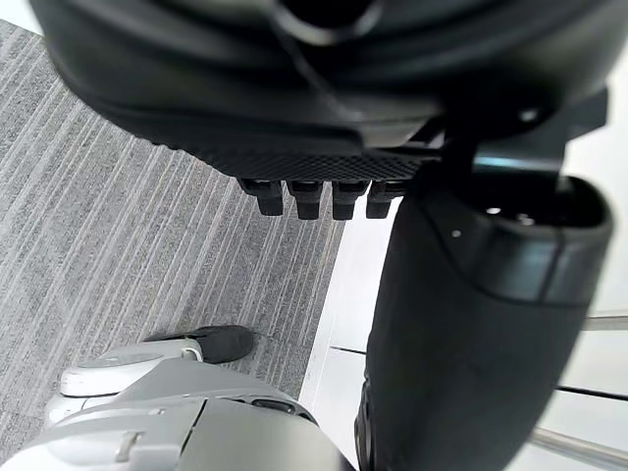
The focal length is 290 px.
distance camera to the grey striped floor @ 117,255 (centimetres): 54.7
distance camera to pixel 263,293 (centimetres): 62.3
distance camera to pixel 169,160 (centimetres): 61.1
